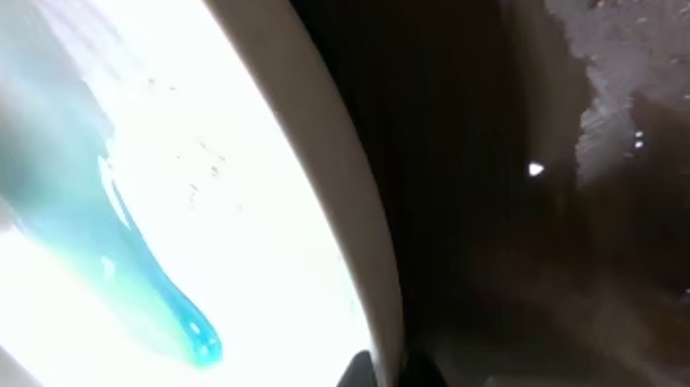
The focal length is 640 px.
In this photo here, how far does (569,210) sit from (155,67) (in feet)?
0.23

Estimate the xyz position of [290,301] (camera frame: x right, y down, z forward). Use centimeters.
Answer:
(-0.9, 1.9, 11.6)

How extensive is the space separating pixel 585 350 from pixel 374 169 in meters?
0.04

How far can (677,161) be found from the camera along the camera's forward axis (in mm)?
60

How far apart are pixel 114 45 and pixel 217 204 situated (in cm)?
3.3

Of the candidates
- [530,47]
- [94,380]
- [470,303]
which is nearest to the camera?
[530,47]

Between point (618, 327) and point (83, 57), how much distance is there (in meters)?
0.10

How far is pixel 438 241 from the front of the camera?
88 mm

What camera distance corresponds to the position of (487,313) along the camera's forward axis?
0.290 ft

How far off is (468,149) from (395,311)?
0.91 inches

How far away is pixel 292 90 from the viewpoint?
2.92 inches

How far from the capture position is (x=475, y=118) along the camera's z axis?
0.243 feet

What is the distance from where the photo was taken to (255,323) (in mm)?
127

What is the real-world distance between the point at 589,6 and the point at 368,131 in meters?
0.04

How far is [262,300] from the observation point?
0.400ft

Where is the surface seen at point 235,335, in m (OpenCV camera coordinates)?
(-0.022, 0.029, 0.133)

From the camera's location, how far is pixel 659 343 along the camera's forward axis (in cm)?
7.2

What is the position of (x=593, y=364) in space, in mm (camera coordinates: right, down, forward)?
(32, 22, 80)

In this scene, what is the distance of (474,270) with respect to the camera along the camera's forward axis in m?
0.09

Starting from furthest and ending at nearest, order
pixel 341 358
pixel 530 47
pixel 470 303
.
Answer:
pixel 341 358 → pixel 470 303 → pixel 530 47

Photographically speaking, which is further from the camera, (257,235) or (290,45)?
(257,235)

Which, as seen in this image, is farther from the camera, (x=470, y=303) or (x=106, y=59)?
(x=106, y=59)
